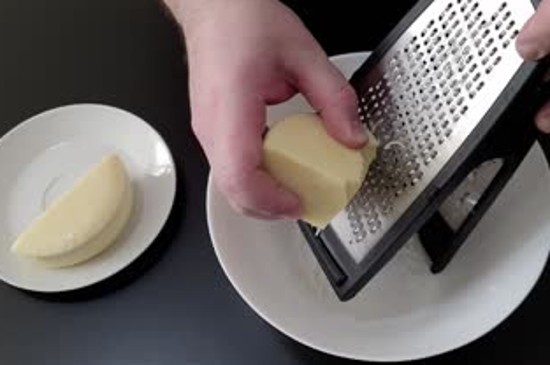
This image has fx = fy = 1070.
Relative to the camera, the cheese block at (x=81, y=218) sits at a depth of 73.2 cm.
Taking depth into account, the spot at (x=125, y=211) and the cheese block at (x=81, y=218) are 3.1 cm apart.
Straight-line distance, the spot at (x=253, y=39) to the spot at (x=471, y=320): 22.0 cm.
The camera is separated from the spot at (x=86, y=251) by 73.2 cm.
